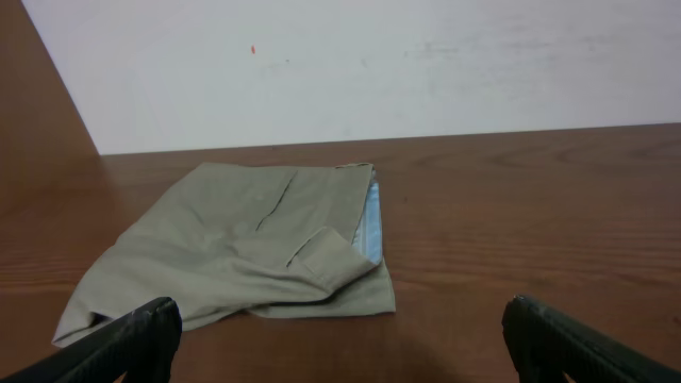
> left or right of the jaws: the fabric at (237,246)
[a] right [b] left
[b] left
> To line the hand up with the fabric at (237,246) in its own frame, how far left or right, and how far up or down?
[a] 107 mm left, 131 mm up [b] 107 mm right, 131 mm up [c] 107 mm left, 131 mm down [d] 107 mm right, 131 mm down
[c] 107 mm left, 131 mm down
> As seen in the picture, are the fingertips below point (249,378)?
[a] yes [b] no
[b] no
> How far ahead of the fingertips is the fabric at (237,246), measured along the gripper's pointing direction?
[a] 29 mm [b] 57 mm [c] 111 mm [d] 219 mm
[d] 219 mm
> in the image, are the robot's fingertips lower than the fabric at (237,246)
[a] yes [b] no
[a] yes
